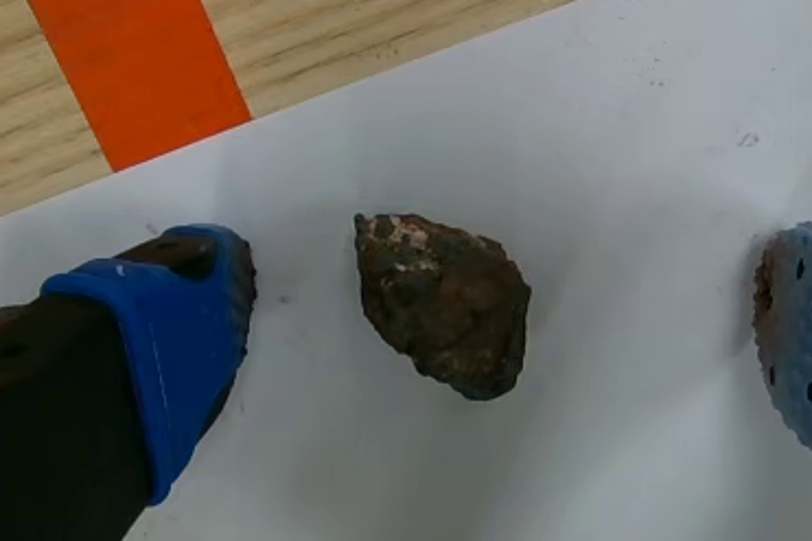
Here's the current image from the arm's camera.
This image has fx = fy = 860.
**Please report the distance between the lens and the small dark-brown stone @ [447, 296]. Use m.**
0.100 m.

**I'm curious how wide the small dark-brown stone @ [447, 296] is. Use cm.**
2.0 cm.

